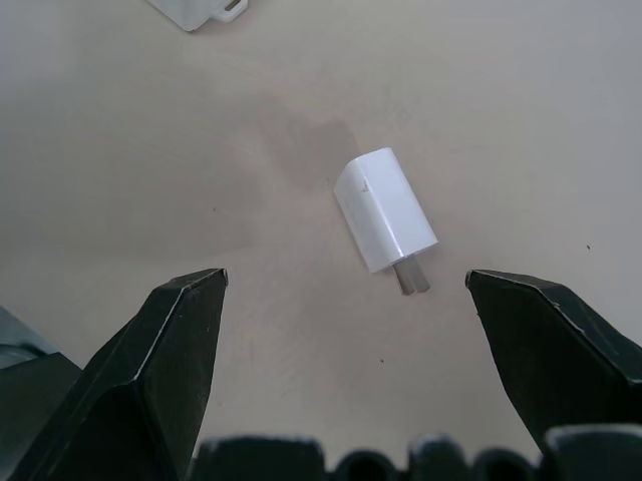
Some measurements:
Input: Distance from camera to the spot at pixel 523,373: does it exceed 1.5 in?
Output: yes
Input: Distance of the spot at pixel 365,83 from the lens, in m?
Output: 0.217 m.
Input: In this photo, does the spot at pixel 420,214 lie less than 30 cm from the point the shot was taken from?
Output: yes
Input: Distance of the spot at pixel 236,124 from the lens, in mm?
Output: Maybe 197 mm.
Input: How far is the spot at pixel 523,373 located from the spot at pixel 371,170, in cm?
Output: About 10.5 cm, straight-line.
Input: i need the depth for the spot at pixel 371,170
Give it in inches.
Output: 6.5 in, roughly.
